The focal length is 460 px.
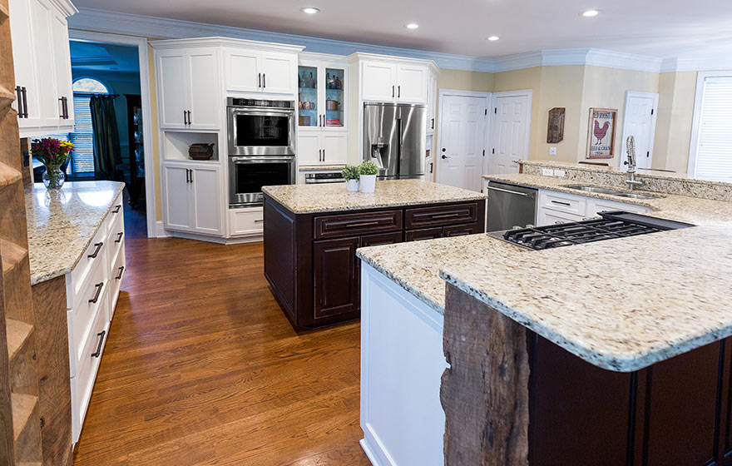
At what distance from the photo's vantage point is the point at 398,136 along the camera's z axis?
6125 mm

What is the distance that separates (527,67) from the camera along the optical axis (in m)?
7.11

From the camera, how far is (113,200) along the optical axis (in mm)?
3096

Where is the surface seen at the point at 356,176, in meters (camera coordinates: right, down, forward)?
(-0.07, -0.42, 3.45)

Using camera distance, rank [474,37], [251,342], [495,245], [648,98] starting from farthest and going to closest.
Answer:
[648,98] → [474,37] → [251,342] → [495,245]

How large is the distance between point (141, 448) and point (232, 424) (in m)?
0.38

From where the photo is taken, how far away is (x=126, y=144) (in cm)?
1080

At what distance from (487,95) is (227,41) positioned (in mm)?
4493

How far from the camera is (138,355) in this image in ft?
9.06

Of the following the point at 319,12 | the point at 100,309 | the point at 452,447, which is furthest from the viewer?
the point at 319,12

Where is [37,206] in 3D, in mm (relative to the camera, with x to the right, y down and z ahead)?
(-2012, -160, 2826)

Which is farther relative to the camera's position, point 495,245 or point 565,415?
point 495,245

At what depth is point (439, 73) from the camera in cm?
725

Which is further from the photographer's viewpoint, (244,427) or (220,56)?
(220,56)

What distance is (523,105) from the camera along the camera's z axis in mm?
7223

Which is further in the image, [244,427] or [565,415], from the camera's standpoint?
[244,427]

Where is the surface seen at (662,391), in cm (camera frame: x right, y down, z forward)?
(82, 44, 129)

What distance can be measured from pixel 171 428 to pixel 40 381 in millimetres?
727

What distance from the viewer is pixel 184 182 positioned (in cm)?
542

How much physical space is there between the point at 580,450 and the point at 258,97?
498cm

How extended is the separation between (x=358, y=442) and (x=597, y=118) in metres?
6.57

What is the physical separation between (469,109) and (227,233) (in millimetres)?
4520

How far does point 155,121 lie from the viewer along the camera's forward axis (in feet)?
18.0
